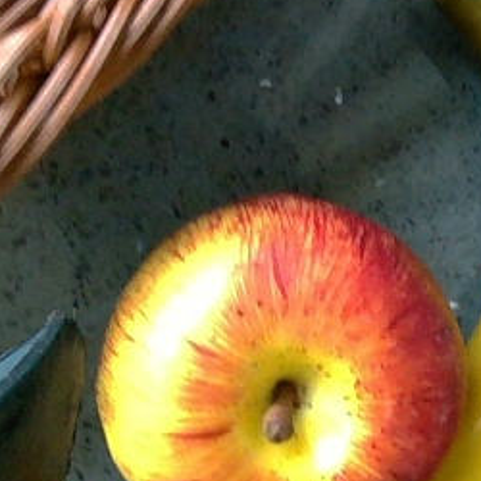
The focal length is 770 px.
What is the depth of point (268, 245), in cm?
14.0
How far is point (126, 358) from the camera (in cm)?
13.7
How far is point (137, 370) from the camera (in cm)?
13.5
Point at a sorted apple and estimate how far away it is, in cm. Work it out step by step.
Position in the image: (283, 372)
Endpoints: (131, 281), (428, 479)
Apparent span = sqrt((428 - 131)^2 + (479 - 281)^2) = 357 px
Real span ≈ 6.7 cm
Distance = focal length * real span / apparent span = 770 * 6.7 / 357 = 14.5 cm
